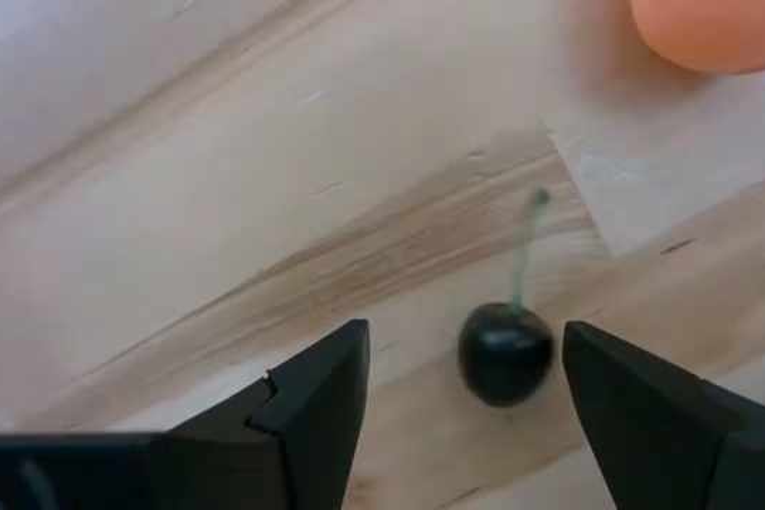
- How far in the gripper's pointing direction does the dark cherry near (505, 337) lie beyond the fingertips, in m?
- 0.023 metres
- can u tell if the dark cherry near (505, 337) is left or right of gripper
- right
